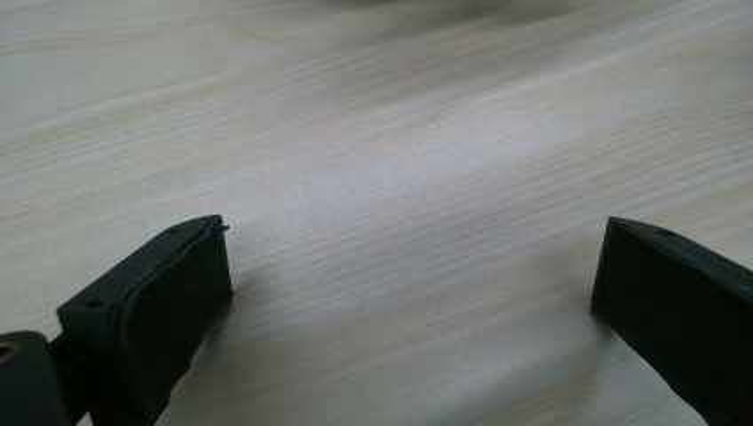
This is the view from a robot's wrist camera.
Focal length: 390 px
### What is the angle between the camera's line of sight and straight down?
26 deg

